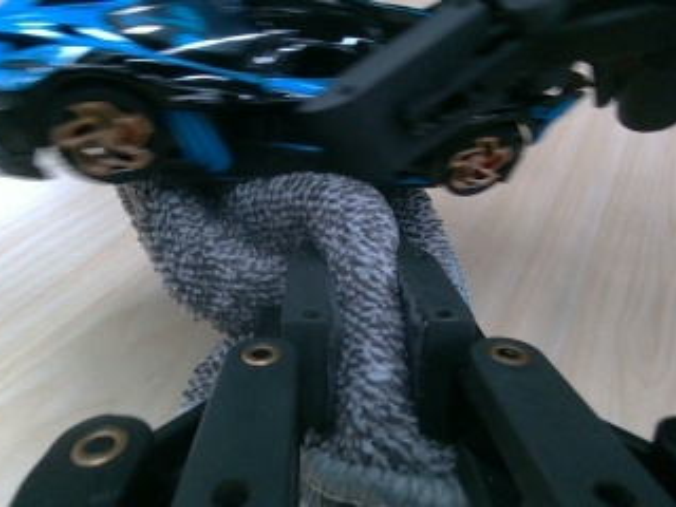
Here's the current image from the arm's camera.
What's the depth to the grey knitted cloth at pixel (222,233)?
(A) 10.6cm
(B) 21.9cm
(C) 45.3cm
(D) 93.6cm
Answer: A
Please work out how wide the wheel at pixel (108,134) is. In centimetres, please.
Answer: 2.0cm
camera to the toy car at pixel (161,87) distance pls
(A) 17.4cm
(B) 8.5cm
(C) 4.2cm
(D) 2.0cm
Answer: B
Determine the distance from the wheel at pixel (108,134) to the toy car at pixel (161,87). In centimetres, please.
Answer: 1.4cm
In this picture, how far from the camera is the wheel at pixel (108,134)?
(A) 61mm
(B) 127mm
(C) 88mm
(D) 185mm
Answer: C
